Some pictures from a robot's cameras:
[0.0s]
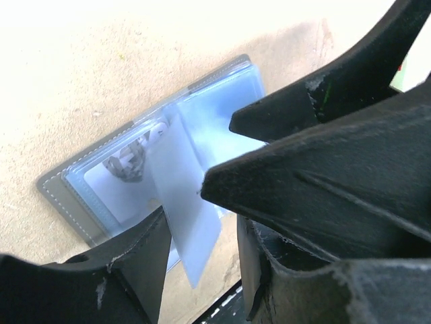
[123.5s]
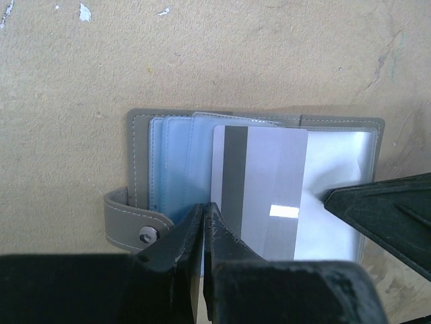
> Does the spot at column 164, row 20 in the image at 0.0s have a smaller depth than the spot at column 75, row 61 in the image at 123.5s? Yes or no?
No.
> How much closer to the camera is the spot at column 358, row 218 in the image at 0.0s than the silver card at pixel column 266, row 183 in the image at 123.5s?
6.9 cm.
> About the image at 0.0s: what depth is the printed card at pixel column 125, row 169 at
14.7 cm.
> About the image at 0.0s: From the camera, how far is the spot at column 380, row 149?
7.3 cm.
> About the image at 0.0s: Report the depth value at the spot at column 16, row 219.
12.7 cm.
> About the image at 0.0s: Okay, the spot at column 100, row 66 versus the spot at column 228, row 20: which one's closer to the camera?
The spot at column 100, row 66.
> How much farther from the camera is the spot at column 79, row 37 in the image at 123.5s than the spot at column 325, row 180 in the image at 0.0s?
3.9 cm.
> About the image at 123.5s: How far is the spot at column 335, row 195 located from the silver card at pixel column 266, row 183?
4.4 cm.
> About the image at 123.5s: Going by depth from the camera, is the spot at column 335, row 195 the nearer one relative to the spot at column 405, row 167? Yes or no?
Yes.
